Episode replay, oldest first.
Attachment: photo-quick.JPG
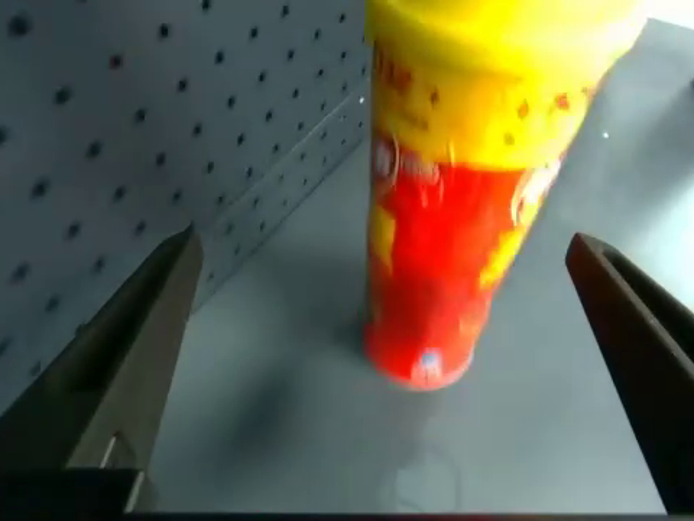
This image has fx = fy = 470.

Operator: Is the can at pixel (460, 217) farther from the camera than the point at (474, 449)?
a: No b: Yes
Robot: a
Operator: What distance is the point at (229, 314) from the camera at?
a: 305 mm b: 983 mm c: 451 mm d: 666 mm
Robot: a
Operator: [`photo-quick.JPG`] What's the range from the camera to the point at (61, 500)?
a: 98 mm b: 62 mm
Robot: b
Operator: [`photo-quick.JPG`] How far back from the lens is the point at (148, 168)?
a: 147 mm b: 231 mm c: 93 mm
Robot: b
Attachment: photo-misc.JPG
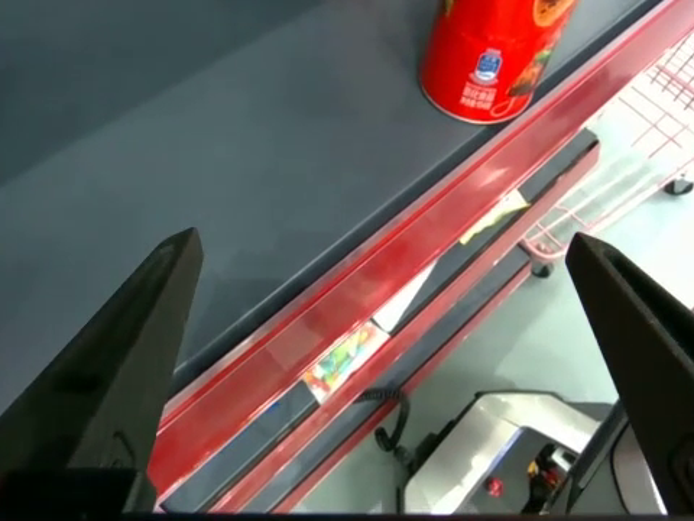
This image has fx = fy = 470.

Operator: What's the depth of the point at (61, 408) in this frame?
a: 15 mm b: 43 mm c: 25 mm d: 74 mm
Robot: d
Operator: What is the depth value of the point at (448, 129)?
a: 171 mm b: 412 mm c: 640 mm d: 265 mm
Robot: d
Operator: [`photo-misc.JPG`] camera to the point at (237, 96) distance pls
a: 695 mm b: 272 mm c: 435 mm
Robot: b
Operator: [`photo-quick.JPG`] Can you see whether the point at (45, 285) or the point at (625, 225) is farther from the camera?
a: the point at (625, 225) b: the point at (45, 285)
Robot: a
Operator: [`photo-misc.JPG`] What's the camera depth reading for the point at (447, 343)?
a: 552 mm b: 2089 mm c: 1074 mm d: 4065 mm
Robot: c
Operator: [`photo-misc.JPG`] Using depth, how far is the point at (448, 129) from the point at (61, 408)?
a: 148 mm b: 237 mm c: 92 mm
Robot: b
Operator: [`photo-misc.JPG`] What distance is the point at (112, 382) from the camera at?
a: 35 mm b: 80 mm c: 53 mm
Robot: b
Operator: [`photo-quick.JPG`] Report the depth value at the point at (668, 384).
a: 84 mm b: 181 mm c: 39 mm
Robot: a
